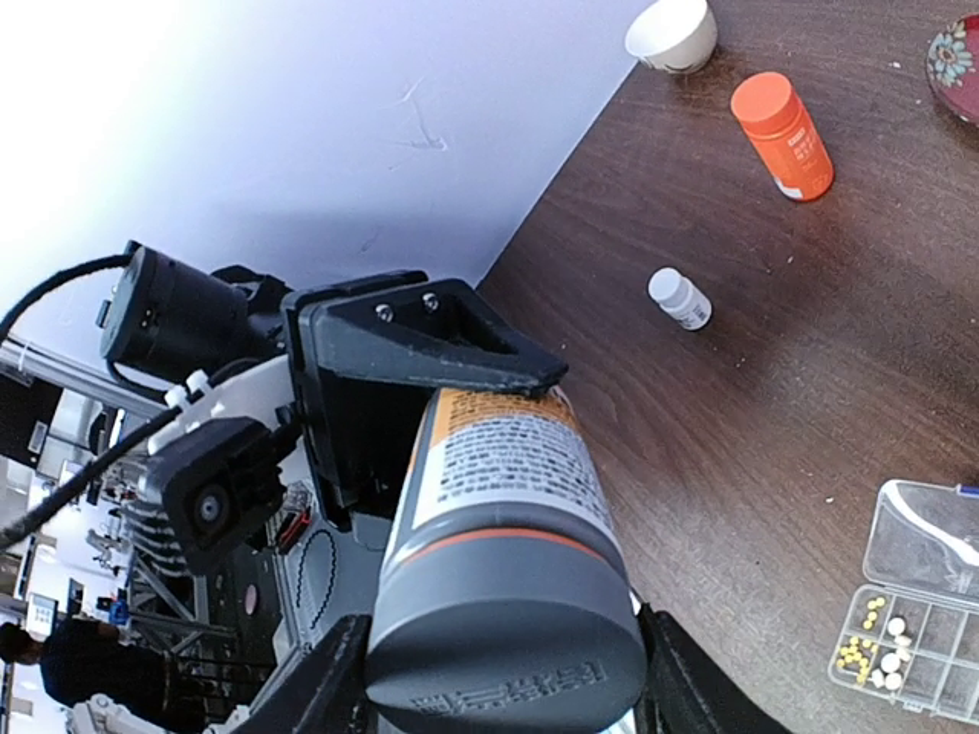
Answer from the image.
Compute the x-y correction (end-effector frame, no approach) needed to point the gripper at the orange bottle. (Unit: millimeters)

193 millimetres right, 133 millimetres up.

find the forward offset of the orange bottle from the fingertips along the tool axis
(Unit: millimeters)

295 millimetres.

